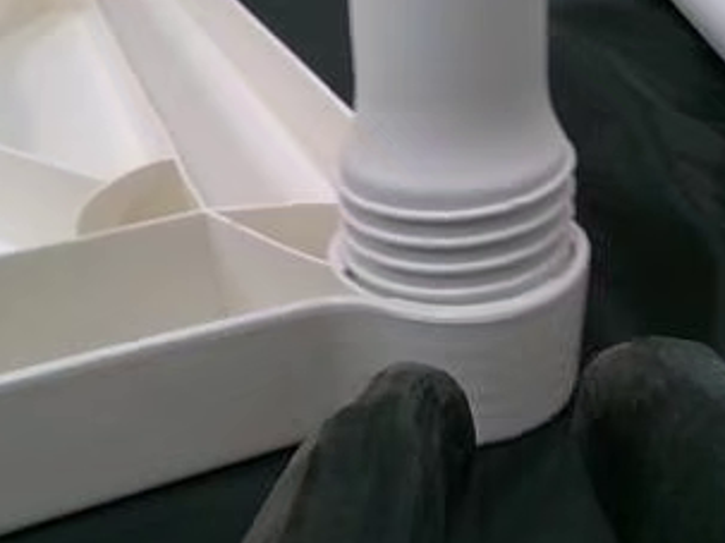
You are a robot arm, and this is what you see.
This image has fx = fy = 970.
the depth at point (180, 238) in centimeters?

22.2cm from the camera.

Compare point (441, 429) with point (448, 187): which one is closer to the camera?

point (441, 429)

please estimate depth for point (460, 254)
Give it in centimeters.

Roughly 17.7cm.

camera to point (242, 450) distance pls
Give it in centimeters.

Depth: 19.7cm.

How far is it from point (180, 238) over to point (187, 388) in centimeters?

5.0cm

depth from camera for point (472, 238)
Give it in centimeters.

It's about 17.6cm away.

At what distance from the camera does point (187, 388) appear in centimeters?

Somewhere near 18.3cm.

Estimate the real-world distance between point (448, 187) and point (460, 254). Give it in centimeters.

It's about 1.3cm.

